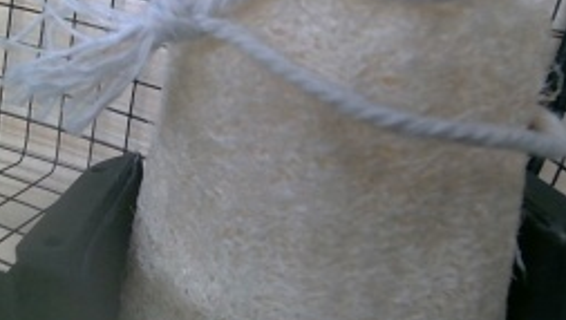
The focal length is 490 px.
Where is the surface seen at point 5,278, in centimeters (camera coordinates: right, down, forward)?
(-3.7, 1.6, 6.3)

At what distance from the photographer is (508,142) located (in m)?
0.065

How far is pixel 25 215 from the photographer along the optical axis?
18.5 cm

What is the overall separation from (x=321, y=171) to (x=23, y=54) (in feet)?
0.491

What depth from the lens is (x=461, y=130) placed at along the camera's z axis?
6.2 centimetres

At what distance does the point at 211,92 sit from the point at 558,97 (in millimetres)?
113

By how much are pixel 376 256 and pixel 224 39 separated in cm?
3.4

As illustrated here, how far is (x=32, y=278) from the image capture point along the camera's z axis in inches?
2.52

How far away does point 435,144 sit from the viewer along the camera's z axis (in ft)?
0.205

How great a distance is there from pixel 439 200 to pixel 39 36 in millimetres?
155

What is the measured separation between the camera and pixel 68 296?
0.065 meters

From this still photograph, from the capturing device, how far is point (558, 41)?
13.7 cm

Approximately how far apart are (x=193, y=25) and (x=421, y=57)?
1.16 inches

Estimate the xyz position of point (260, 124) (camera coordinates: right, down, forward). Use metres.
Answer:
(-0.003, -0.005, 0.063)

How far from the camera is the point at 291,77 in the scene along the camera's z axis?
60mm

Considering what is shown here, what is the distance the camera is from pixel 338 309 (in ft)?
0.214

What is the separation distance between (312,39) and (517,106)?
0.029 meters

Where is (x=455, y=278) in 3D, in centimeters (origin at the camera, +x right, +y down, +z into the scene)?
(2.3, 1.6, 6.7)
